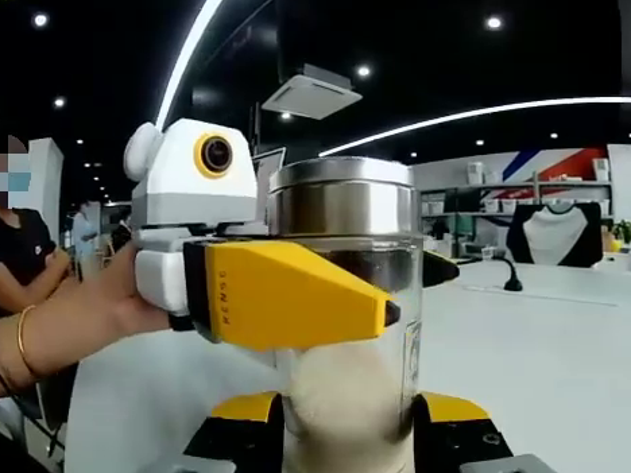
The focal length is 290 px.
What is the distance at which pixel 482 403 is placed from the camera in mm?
127

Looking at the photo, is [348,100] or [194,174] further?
[348,100]

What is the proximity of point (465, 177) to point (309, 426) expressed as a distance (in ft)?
19.01

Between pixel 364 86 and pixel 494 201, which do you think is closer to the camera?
pixel 364 86

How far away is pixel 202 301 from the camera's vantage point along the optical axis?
7.5 centimetres

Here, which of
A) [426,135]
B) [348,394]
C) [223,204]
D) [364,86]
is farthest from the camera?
[426,135]

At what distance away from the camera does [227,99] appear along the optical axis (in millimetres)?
833

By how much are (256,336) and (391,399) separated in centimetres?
5.0

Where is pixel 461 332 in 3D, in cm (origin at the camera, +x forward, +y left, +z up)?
(25.4, -15.0, -9.7)

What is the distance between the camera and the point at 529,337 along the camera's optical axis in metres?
0.21

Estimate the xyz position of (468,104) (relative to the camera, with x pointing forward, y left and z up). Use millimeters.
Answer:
(3544, -2225, 2085)

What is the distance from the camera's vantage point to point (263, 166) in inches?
33.74

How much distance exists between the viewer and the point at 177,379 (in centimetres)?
17.7

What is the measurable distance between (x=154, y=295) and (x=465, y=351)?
235mm

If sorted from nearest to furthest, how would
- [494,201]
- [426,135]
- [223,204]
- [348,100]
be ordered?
[223,204] < [348,100] < [494,201] < [426,135]

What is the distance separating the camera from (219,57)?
0.86 meters

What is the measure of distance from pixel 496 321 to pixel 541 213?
39.73 inches

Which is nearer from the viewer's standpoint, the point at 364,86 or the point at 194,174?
the point at 194,174

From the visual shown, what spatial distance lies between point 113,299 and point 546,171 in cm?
558.5

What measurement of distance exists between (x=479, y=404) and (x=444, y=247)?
165.11 inches

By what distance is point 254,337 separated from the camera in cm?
6.3

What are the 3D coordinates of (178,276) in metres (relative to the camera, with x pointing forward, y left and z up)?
(0.084, 0.044, -0.012)

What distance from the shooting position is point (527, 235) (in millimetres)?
960
